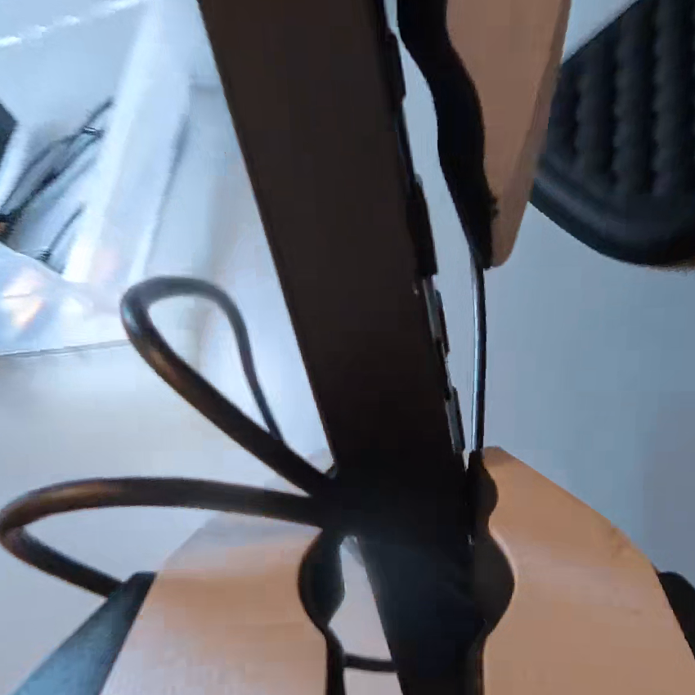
Q: Compute the norm of the vector from the spot at pixel [143, 214] to the spot at pixel [620, 250]. I need it in centimeters. Leave out the unit.
A: 25.3
Q: What distance is the spot at pixel [271, 504] from the camera at? I need it in centimeters. Leave out the unit.
A: 10.3
Q: Distance to the spot at pixel [578, 45] exceeds distance to the spot at pixel [211, 606] by how much? I need it in centimeters. Leave out the unit.
A: 28.3
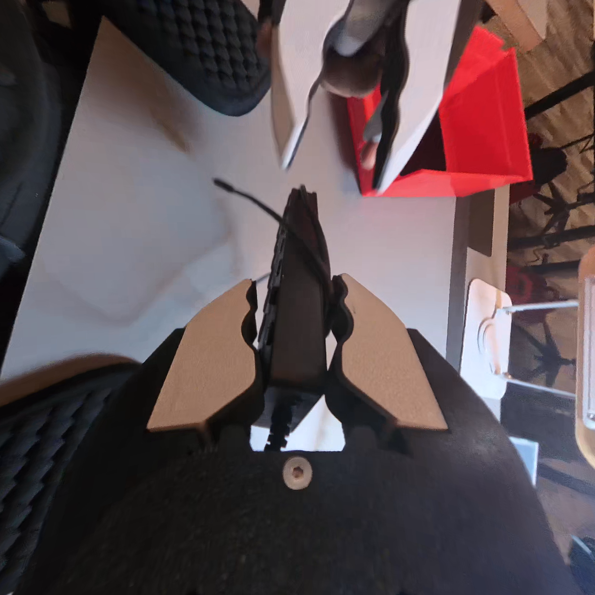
Q: Compute the norm of the vector from the spot at pixel [96, 81] to the spot at pixel [159, 209]. I need it in centimeters. Leave out the unit.
A: 12.2
Q: What distance is the spot at pixel [0, 177] from the camera at? I need it in centimeters. Leave out the unit.
A: 18.4
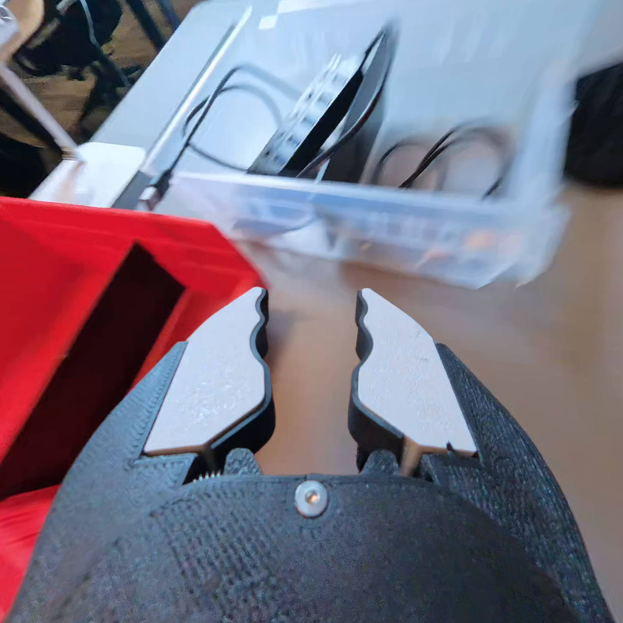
Q: Compute the norm of the vector from the spot at pixel [32, 284] to the spot at pixel [163, 30]. I need it in centimeters. Leave out the unit.
A: 325.1
Q: What distance is the spot at pixel [368, 346] from the camera at? I need it in centimeters. Leave out the unit.
A: 9.4
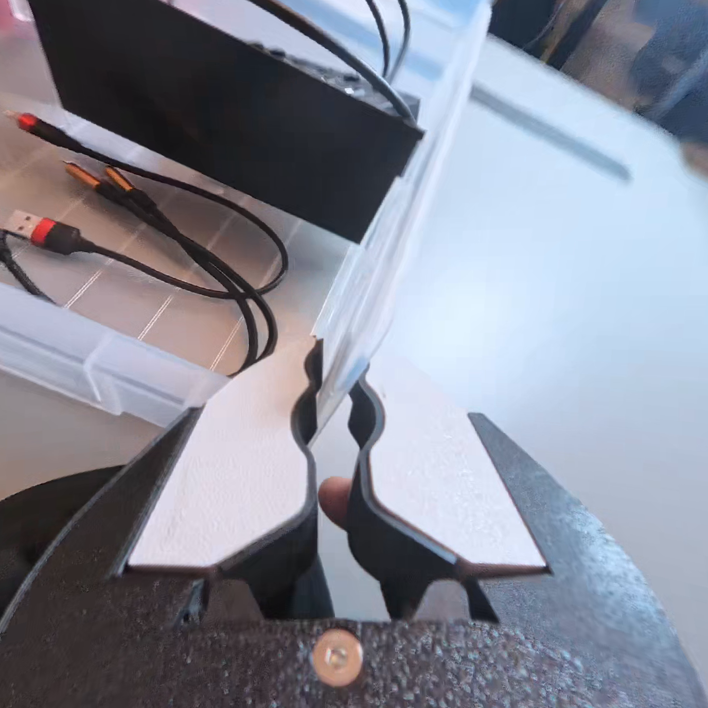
Q: Compute the norm of the vector from the spot at pixel [189, 575] to the spot at pixel [109, 384]. I need it in centimeters. Leave out the unit.
A: 10.0
Q: What distance is the spot at pixel [178, 420] from the camera at? I need it in centimeters. Leave out the unit.
A: 9.0
